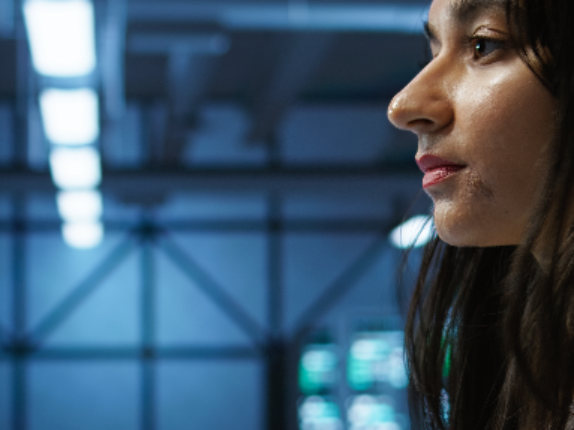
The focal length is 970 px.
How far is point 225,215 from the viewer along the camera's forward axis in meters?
13.0

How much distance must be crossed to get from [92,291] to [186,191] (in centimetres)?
398

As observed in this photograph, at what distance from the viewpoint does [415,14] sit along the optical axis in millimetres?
5817

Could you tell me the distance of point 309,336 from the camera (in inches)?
426

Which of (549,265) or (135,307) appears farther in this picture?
(135,307)

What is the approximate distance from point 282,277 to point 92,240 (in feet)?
10.3

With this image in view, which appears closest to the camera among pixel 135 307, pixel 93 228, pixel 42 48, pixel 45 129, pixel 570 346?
pixel 570 346

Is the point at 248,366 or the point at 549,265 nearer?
the point at 549,265

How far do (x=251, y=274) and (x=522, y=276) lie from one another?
39.3 feet

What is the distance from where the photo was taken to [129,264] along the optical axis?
1273cm

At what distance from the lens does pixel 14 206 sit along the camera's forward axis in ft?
41.1

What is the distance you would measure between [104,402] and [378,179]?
5116mm

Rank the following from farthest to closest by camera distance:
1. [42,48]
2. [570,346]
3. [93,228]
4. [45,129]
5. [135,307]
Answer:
[135,307] > [93,228] > [45,129] > [42,48] > [570,346]

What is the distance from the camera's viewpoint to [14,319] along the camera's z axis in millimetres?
12311

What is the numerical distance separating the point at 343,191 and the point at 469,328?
8.29 m

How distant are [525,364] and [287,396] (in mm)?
11010

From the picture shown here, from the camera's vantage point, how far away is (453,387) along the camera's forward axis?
1.31m

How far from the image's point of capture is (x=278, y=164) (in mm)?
12900

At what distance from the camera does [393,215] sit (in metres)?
13.1

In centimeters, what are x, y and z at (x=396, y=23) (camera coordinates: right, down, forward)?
(63, -112, 588)

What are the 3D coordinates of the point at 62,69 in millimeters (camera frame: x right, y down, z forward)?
(-1050, -678, 4527)

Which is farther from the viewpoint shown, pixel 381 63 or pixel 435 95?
pixel 381 63

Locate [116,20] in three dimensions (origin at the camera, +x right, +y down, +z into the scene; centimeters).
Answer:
(-92, -104, 525)
